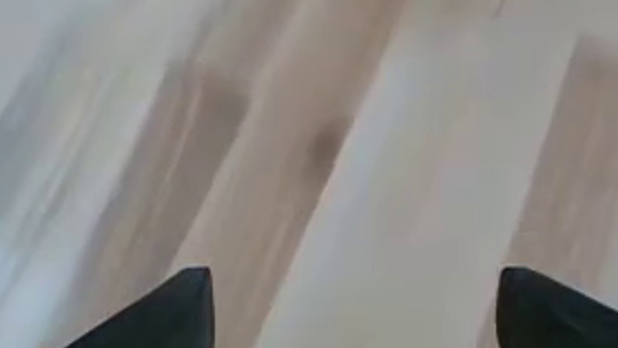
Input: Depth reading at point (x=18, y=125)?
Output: The distance from the camera to point (x=18, y=125) comes out to 287 millimetres.
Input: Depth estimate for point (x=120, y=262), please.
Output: Along the camera's viewing axis, point (x=120, y=262) is 282 millimetres out.
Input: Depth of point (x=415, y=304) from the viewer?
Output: In camera coordinates, point (x=415, y=304) has a depth of 310 millimetres.
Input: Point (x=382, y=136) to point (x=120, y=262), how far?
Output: The segment joining point (x=382, y=136) and point (x=120, y=262) has a length of 129 millimetres.
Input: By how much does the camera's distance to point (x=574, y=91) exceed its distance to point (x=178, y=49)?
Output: Relative to the camera, point (x=574, y=91) is deeper than point (x=178, y=49) by 50 millimetres.
